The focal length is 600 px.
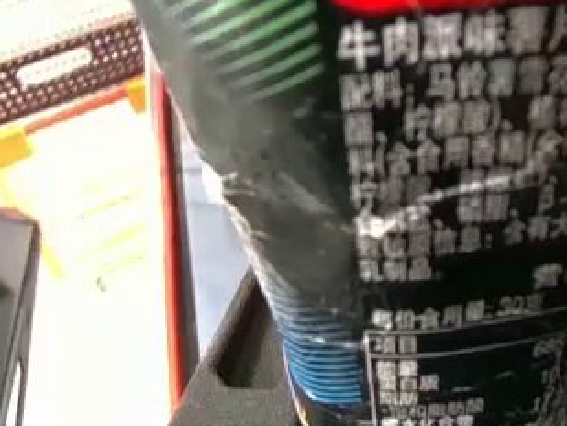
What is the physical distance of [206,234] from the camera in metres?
0.309

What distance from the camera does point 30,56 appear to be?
2.176 feet

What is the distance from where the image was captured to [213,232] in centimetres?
31.0

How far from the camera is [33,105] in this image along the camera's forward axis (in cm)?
69.1

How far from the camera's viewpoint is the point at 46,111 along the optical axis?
0.698m

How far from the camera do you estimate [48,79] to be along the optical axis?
68.1 cm

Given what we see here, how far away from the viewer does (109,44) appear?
2.238 ft

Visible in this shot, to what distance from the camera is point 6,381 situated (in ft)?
1.414
